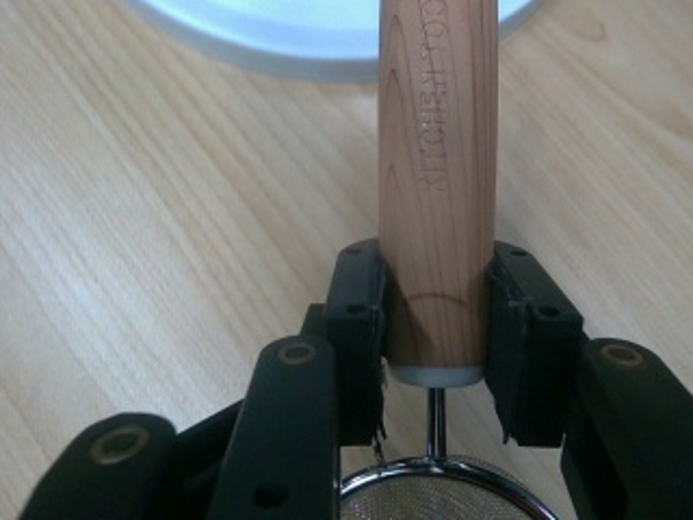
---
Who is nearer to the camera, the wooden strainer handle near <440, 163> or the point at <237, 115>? wooden strainer handle near <440, 163>
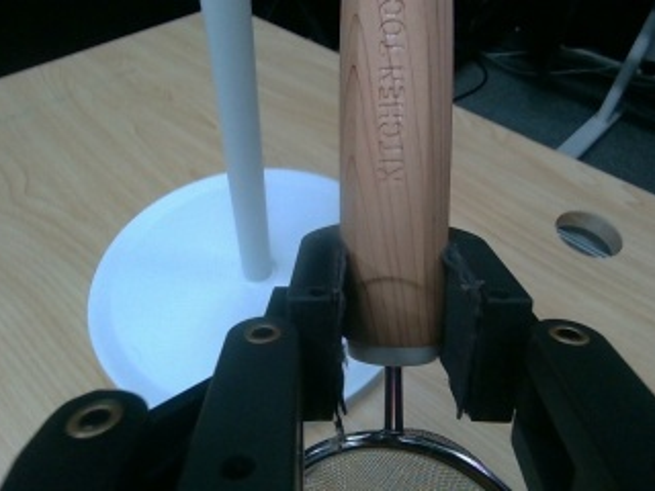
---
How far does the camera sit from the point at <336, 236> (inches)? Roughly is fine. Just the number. 4
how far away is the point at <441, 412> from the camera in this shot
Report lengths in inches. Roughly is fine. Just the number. 10
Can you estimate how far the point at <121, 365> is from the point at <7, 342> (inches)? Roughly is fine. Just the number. 3
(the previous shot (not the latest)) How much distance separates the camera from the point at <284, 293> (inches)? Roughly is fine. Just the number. 6
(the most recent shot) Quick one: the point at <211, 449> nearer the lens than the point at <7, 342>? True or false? true
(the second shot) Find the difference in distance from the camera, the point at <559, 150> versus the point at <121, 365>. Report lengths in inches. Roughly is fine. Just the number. 42
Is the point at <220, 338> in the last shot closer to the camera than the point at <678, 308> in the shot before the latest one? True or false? false
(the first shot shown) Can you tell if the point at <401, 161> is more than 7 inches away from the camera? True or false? false
